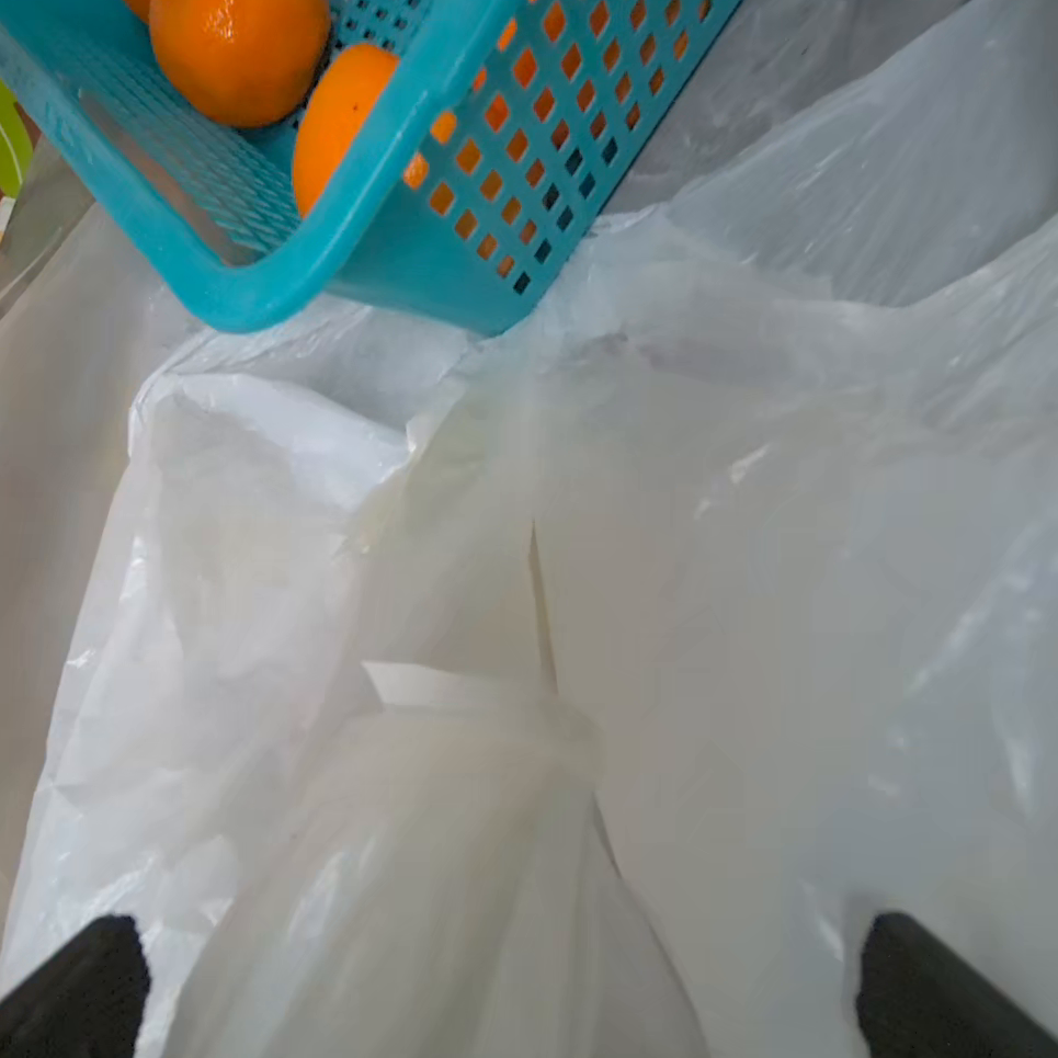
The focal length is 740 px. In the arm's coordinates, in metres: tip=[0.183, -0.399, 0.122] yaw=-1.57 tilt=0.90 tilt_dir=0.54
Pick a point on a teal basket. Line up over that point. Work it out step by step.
Teal basket: at (547, 44)
Spot straight below the gripper: (728, 867)
Gap right in the image ≈ -0.001 m
Gap up in the image ≈ 0.161 m
Image right, in the arm's axes = (cos(yaw), sin(yaw)) = (cos(-1.57), sin(-1.57)) = (0.001, -1.000)
Image up, in the arm's axes = (-sin(yaw), cos(yaw)) = (1.000, 0.001)
Move = gap right * image right + gap up * image up = -0.001 * (0.001, -1.000) + 0.161 * (1.000, 0.001) = (0.161, 0.001) m
Goal = tip + move = (0.183, -0.399) + (0.161, 0.001) = (0.344, -0.398) m
Distance to move = sqrt(0.161^2 + 0.001^2) = 0.161 m
Lined up to begin with (within 0.02 m)? 0.161 >= 0.02, so no
